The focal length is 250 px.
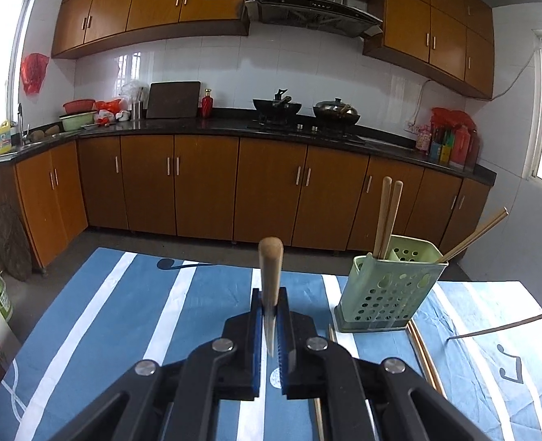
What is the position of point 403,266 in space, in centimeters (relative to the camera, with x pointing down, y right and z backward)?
(5.7, 16.9, -28.2)

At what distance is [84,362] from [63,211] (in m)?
1.525

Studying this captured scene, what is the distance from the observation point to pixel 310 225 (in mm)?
1572

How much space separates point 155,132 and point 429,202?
1.816 metres

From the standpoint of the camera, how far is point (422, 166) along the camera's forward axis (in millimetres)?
1379

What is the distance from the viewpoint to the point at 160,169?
4.537 ft

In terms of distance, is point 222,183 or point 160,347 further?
point 222,183

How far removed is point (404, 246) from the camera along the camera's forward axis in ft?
1.117

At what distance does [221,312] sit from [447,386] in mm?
376

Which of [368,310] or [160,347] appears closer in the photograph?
[160,347]

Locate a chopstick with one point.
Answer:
(270, 262)

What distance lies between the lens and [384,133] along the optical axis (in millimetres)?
1824

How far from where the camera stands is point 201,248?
1604 mm

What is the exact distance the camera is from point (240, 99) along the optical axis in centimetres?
173.5

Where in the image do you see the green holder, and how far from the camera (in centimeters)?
[388, 291], 30.5 centimeters

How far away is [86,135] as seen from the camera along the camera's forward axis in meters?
1.253

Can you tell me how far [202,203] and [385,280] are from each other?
133.4 cm

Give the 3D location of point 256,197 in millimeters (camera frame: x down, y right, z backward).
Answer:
(-137, -86, -1478)

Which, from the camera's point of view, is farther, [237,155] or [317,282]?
[237,155]
